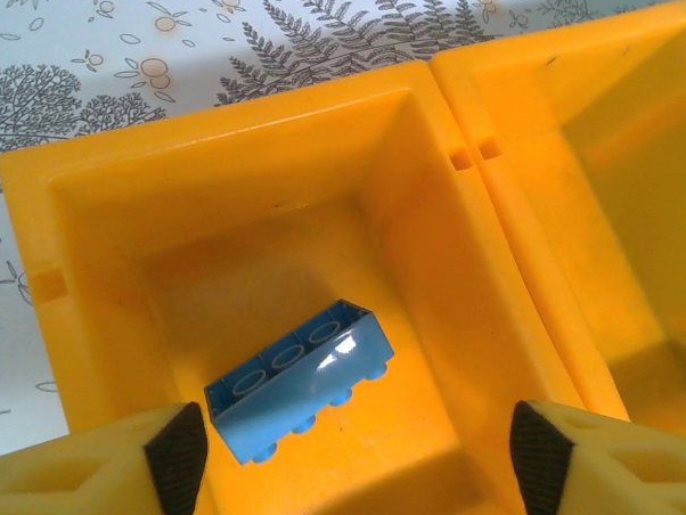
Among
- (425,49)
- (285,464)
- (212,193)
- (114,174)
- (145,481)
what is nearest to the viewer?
(145,481)

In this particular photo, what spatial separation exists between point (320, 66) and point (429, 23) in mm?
68

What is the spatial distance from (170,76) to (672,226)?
0.24 meters

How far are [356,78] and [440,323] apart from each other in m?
0.09

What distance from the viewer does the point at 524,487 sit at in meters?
0.09

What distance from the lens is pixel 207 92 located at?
20.5 cm

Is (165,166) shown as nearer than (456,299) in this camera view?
Yes

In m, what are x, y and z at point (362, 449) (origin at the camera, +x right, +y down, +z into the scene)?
(0.008, 0.077, 0.177)

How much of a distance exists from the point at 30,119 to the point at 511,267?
7.86 inches

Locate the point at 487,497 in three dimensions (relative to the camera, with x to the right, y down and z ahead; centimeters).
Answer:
(5.8, 9.7, 17.6)

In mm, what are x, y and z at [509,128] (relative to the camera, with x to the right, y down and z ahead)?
(76, -59, 200)

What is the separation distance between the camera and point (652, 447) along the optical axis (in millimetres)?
68

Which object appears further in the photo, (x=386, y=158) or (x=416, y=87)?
(x=386, y=158)

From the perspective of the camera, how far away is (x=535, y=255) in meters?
0.12

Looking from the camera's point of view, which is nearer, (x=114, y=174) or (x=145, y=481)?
(x=145, y=481)

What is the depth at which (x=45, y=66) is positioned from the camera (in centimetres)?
19.4

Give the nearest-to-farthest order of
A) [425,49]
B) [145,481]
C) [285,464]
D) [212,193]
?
1. [145,481]
2. [212,193]
3. [285,464]
4. [425,49]

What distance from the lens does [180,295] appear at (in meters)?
0.18

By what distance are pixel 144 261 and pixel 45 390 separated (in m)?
0.06

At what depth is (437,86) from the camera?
134mm

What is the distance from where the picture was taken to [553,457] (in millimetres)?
75

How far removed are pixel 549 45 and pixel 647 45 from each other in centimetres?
5.4

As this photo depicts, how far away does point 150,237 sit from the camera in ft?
0.54
